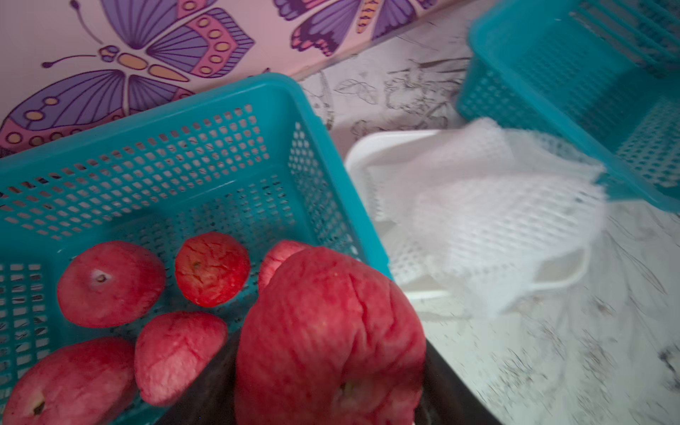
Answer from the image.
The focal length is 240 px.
I'm trying to tell which is farther from the camera, the spot at pixel [192, 82] or the spot at pixel [539, 107]. Reply in plain English.
The spot at pixel [192, 82], I'd say.
I'm trying to tell which is farther from the camera, the spot at pixel [53, 389] or the spot at pixel [326, 301]. Reply in plain English.
The spot at pixel [53, 389], I'd say.
I'm trying to tell which is farther from the camera, the spot at pixel [110, 213] or the spot at pixel [63, 32]. Reply in plain English.
The spot at pixel [110, 213], I'd say.
How far back from the lens is the spot at pixel [345, 183] (cm)? Reply in plain English.
It's roughly 20.0cm from the lens.
